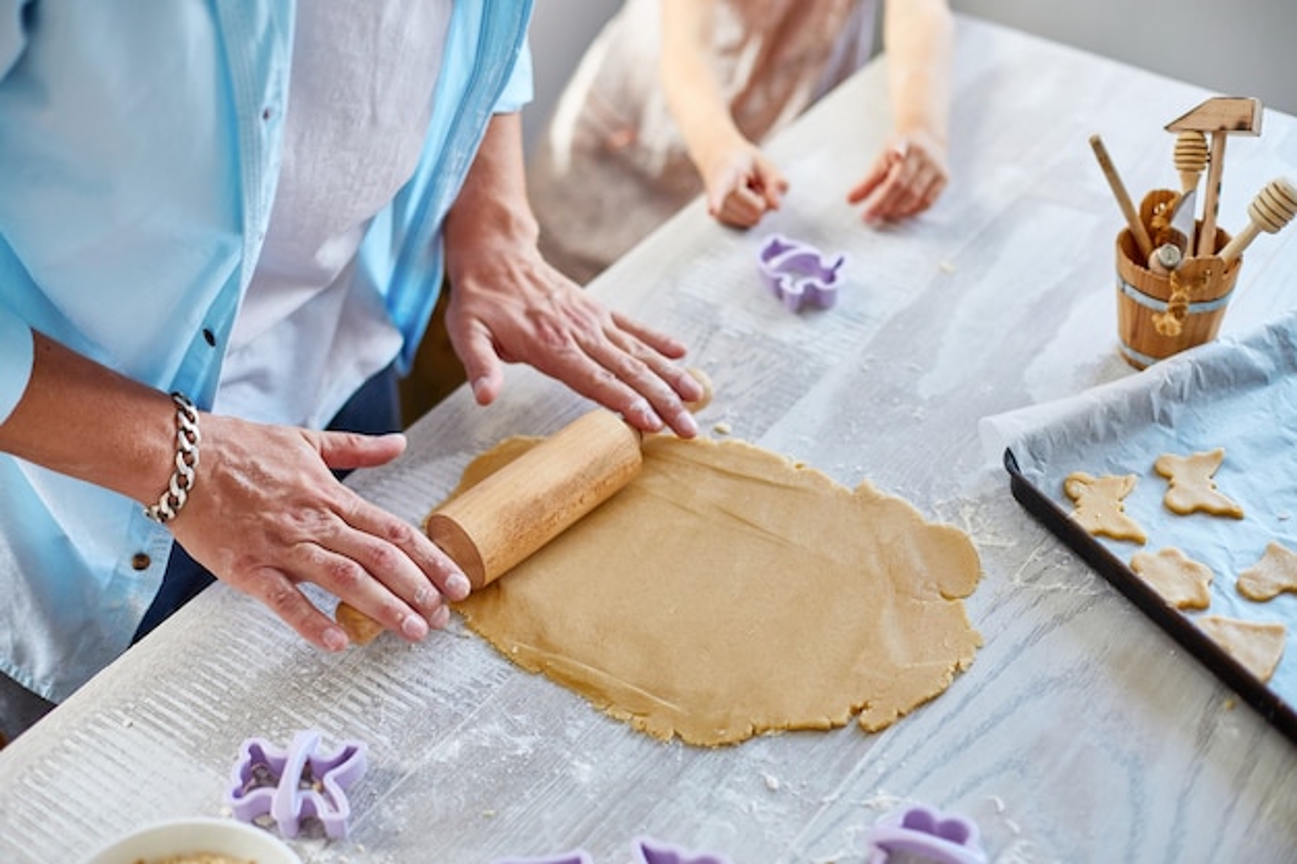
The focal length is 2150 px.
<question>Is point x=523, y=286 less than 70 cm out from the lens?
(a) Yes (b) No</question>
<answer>b</answer>
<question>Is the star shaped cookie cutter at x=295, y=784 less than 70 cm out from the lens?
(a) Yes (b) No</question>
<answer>b</answer>
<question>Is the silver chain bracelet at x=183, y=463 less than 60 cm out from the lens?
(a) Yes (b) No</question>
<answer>b</answer>
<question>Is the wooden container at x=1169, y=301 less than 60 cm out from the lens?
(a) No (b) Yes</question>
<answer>a</answer>
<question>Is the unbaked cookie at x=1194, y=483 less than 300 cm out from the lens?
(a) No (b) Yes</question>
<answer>b</answer>
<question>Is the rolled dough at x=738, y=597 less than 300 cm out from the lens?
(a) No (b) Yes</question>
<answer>b</answer>
